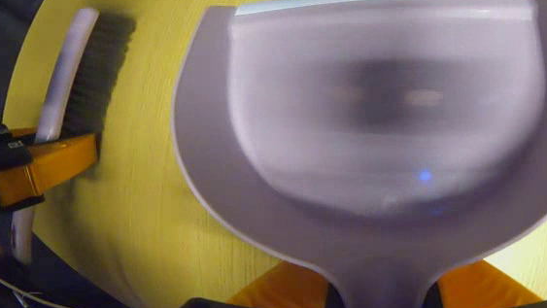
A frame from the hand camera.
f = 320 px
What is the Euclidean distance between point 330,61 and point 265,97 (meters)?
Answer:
The distance is about 0.041 meters.
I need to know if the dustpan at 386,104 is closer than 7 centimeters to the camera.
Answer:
no
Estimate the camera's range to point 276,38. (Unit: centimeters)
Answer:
Roughly 15.8 centimeters.
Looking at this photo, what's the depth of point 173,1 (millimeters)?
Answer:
Looks like 237 millimeters.
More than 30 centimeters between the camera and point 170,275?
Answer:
no
